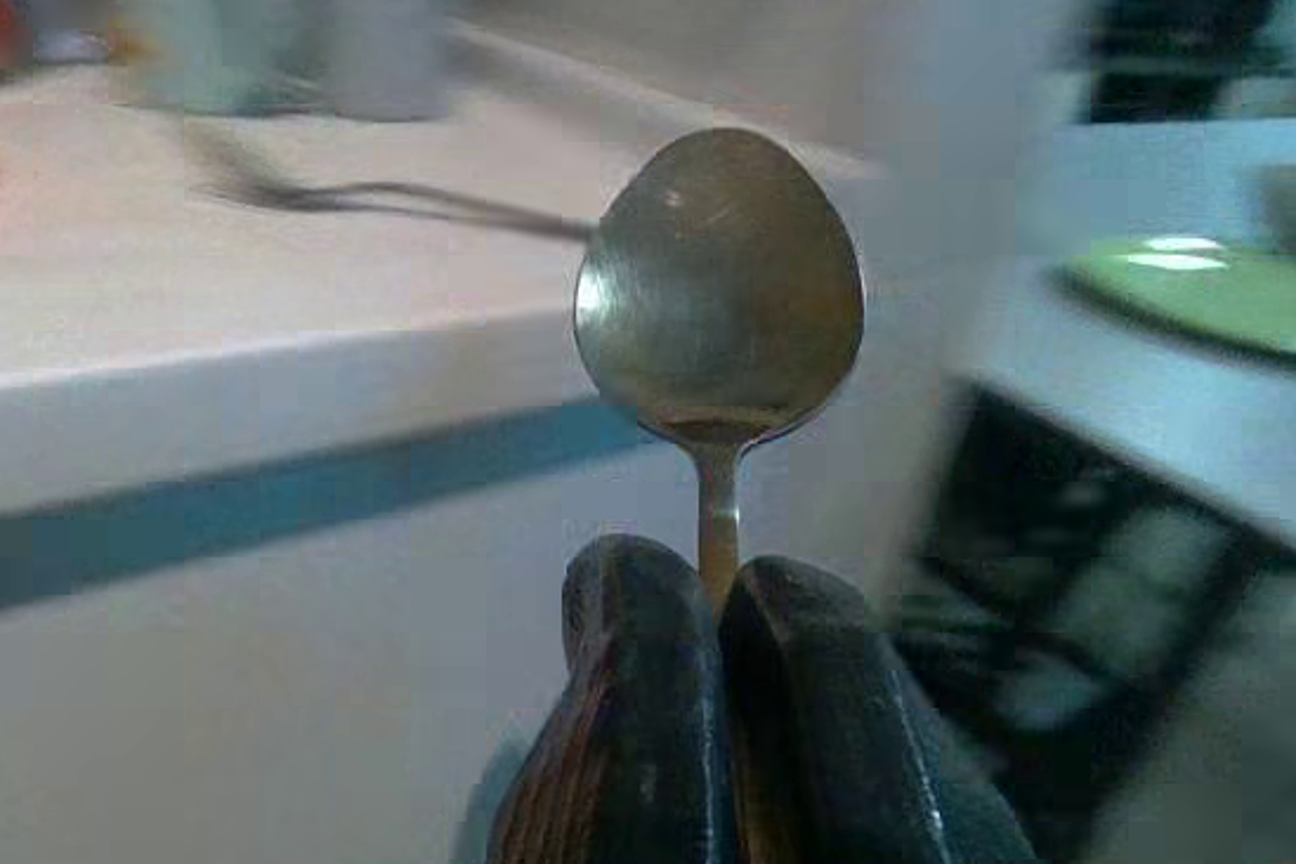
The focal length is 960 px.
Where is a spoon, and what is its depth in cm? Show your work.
Position in the image: (718, 275)
Edge pixels: (575, 284), (815, 415)
Apparent span = √((815 − 575)² + (415 − 284)²) = 273 px
Real span ≈ 4.0 cm
Distance from the camera = focal length × real span / apparent span = 960 × 4.0 / 273 = 14.1 cm
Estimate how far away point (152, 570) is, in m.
0.266
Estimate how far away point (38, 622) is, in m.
0.258
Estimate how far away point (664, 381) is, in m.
0.132
